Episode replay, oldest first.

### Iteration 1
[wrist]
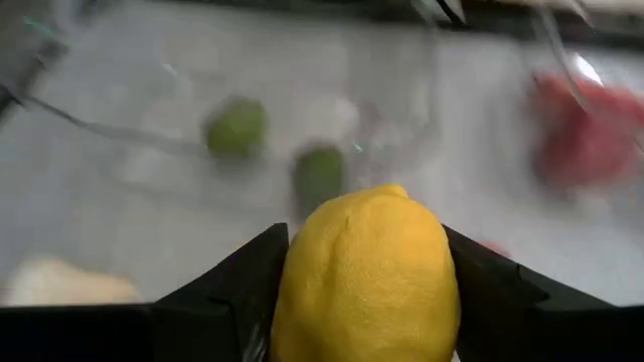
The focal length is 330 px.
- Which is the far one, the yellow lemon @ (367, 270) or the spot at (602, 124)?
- The spot at (602, 124).

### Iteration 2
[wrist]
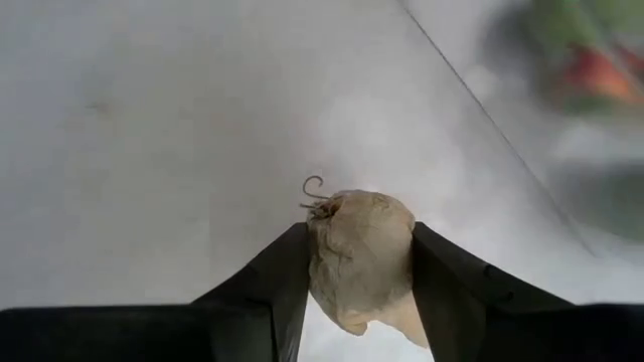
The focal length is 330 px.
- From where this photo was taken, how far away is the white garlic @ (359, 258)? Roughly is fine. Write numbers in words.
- Nine centimetres.
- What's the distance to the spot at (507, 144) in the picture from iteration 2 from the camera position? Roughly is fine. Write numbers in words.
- Nineteen centimetres.
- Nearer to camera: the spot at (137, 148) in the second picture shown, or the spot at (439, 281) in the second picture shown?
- The spot at (439, 281) in the second picture shown.
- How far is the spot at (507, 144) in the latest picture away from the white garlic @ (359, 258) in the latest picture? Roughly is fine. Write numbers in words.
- Fourteen centimetres.
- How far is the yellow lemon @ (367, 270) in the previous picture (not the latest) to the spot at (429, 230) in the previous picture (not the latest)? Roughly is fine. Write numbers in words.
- Two centimetres.
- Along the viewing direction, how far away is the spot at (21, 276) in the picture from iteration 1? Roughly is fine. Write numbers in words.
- Twenty-two centimetres.
